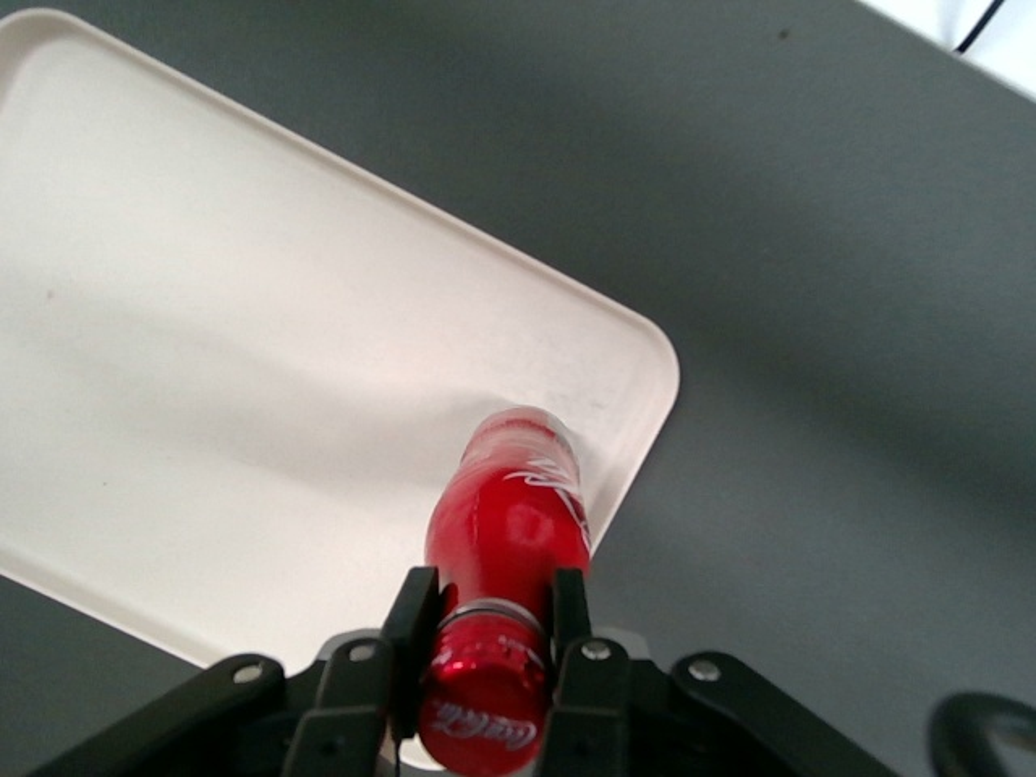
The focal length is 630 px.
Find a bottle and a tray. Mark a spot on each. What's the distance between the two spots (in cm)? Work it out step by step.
Bottle: at (509, 522), depth ~ 16.2 cm
Tray: at (261, 347), depth ~ 32.2 cm
Difference across the image ~ 14.4 cm
Depth difference = 32.2 - 16.2 = 16.0 cm
Straight-line distance = sqrt(difference across the image**2 + depth difference**2) = sqrt(14.4**2 + 16.0**2) = 21.5 cm
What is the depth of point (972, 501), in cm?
34.9
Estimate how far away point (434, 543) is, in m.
0.17
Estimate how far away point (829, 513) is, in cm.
34.5
